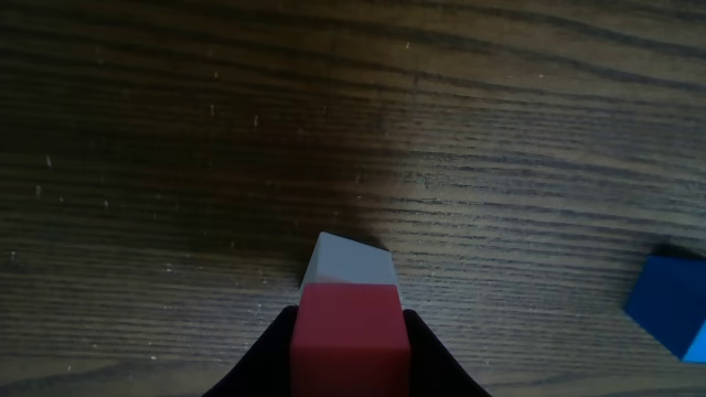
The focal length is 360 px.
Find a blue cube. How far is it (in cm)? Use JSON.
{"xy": [665, 307], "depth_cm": 12.3}
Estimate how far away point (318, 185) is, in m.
0.117
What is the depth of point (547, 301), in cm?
13.7
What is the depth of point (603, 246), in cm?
12.9
